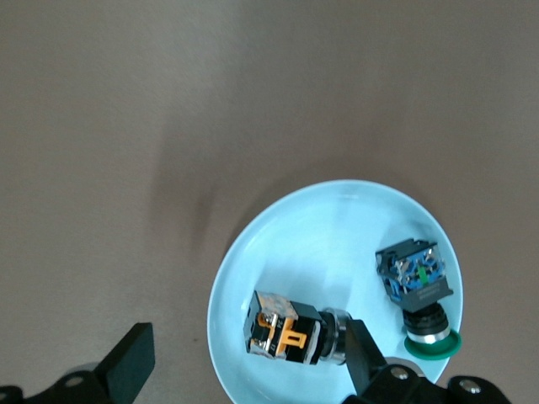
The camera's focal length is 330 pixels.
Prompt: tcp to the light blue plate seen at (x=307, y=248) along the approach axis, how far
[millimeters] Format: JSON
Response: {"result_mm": 67}

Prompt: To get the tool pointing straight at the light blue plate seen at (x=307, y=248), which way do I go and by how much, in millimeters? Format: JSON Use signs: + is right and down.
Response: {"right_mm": 35, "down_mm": -26}

